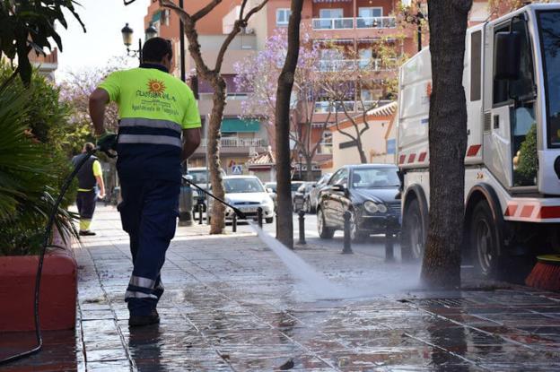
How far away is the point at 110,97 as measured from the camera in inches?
307

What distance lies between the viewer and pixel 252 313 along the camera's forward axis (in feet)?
27.6

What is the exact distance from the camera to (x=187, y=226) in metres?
28.9

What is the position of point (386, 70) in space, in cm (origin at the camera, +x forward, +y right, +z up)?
(6506, 628, 684)

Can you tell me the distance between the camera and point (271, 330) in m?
7.42

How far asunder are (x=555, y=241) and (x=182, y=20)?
12874mm

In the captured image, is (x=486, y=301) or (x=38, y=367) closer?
(x=38, y=367)

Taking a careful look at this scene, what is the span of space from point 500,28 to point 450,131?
7.79 feet

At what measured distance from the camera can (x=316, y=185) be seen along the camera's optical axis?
40.8 meters

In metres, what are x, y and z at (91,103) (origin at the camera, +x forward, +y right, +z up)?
(7.64, -1.30, 0.57)

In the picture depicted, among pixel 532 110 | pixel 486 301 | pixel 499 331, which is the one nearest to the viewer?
pixel 499 331

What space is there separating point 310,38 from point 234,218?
42.4 metres

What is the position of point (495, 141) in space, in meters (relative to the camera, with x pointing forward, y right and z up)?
(11.95, 2.34, 0.49)

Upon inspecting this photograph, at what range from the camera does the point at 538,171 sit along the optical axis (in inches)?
428

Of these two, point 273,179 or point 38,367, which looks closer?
point 38,367

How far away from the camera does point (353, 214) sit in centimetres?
2131

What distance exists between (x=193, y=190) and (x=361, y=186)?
43.8 ft

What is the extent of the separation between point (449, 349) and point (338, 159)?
63.7 m

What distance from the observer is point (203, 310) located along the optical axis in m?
8.65

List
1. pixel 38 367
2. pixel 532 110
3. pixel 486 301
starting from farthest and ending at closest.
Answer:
pixel 532 110 → pixel 486 301 → pixel 38 367

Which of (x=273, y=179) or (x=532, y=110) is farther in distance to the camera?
(x=273, y=179)

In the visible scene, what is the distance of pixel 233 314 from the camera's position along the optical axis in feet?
27.5

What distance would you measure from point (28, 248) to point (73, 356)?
1.43 m
